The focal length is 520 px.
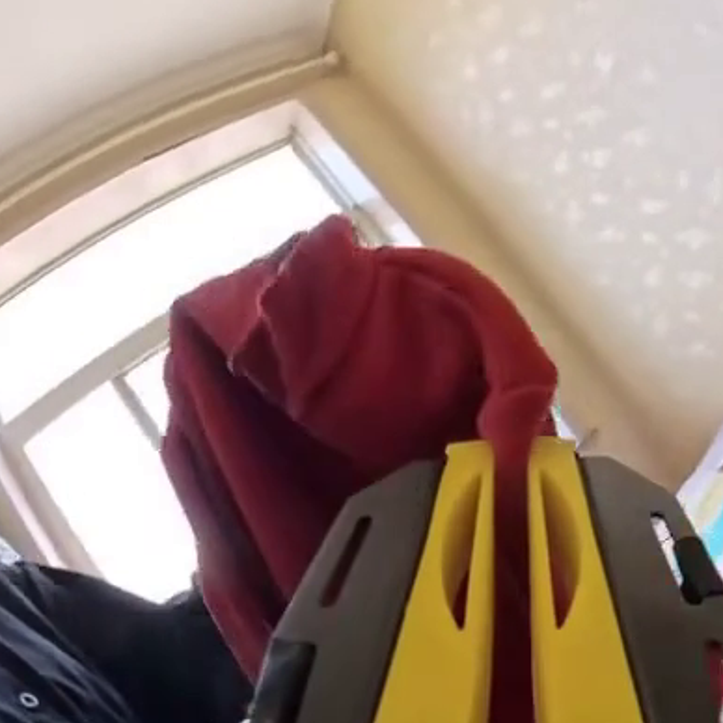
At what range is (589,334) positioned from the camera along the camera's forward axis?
78.47 inches

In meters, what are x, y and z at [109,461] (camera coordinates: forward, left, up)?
(1.948, 1.008, -0.351)

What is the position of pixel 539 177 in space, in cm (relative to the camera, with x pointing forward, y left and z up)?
(185.3, -64.1, 71.6)

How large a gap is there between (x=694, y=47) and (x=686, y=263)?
69.5 centimetres

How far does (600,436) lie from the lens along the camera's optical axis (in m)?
1.915

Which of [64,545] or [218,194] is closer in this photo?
[64,545]

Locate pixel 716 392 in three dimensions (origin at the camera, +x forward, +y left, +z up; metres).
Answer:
(1.568, -1.261, -0.075)

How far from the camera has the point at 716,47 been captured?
3.504 feet

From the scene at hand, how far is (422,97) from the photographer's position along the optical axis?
2.164 m

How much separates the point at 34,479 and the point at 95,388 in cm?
43.0

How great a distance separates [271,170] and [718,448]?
2.325 m

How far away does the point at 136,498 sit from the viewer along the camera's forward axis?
75.06 inches

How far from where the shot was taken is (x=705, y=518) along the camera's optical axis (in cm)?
119.1

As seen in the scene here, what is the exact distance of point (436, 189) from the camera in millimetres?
2282

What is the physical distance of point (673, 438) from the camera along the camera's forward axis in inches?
71.51

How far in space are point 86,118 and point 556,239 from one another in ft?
6.930

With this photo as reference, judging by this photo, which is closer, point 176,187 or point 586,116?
point 586,116

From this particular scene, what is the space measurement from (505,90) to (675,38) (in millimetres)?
708

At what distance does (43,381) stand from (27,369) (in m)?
0.108

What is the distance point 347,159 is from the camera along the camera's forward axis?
7.581 ft

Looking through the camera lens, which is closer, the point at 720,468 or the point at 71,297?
the point at 720,468
